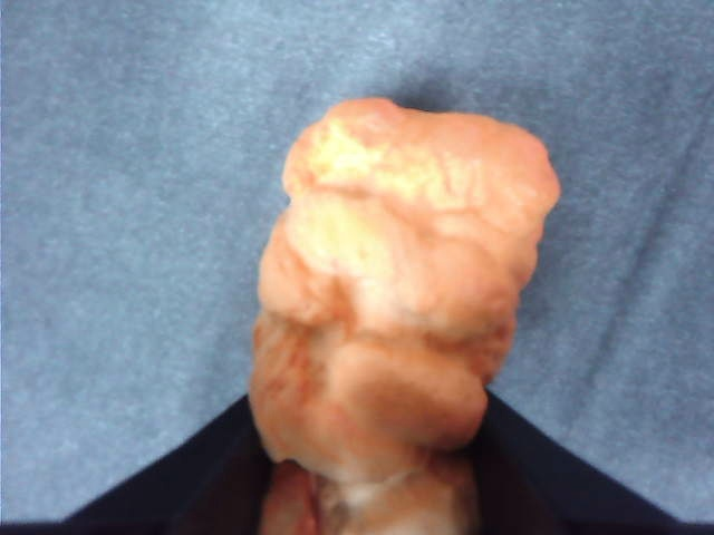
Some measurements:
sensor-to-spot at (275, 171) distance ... 0.136 m.
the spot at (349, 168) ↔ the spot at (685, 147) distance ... 0.093 m.
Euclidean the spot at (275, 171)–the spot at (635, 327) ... 0.102 m.
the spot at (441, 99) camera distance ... 0.133 m.
